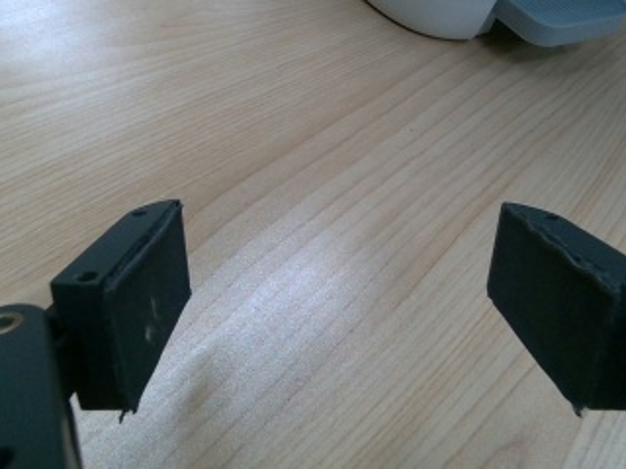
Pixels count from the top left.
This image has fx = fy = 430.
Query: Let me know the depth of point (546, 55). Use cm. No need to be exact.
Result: 25
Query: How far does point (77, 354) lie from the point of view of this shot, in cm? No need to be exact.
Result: 7
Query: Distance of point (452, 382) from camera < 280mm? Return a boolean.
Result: true
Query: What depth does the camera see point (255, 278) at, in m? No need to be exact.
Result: 0.15
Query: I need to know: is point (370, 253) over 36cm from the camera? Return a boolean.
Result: false
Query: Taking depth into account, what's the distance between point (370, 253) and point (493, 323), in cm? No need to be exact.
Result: 5
